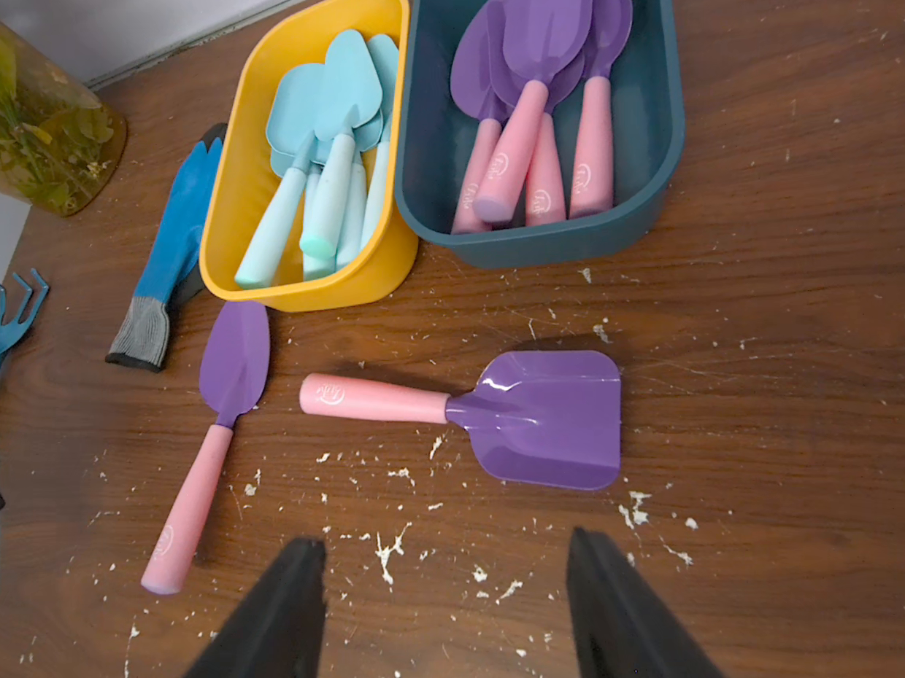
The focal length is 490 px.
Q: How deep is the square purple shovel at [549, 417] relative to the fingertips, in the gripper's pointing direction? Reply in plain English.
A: The along-axis distance from the fingertips to the square purple shovel at [549, 417] works out to 15.6 centimeters.
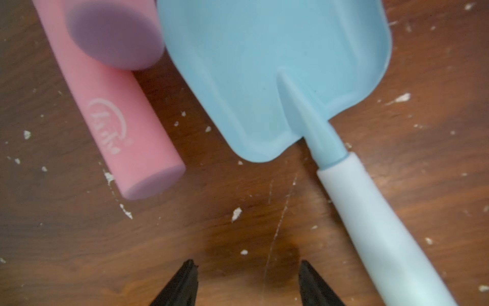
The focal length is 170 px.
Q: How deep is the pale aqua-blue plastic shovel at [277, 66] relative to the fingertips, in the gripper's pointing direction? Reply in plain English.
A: The along-axis distance from the fingertips to the pale aqua-blue plastic shovel at [277, 66] works out to 2.6 centimeters.
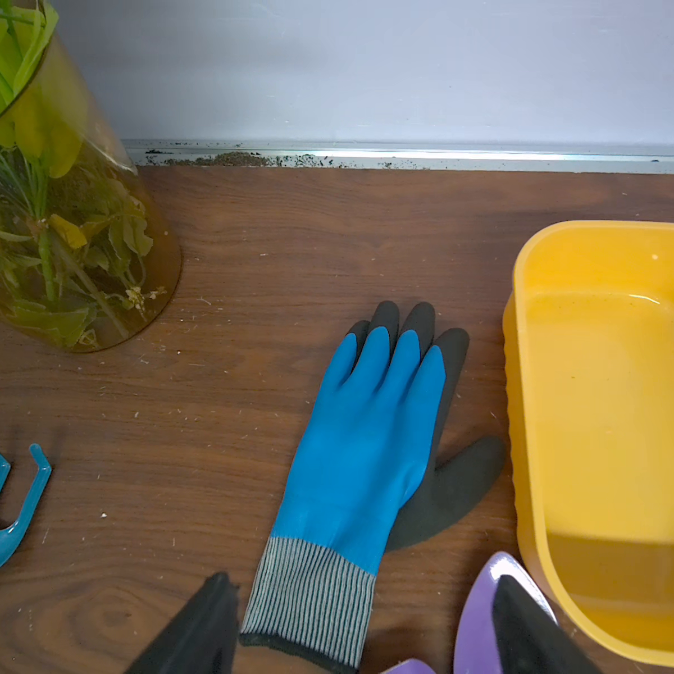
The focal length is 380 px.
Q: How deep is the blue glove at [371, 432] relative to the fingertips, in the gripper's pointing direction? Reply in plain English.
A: The along-axis distance from the fingertips to the blue glove at [371, 432] works out to 15.6 centimeters.
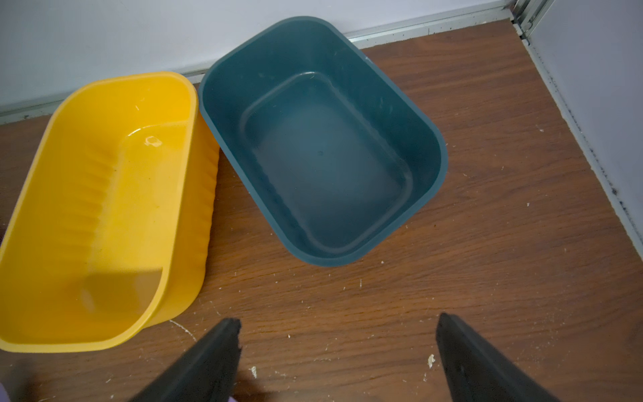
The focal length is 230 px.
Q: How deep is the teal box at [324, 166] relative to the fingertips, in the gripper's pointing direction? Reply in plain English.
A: The along-axis distance from the fingertips to the teal box at [324, 166] works out to 19.6 centimeters.
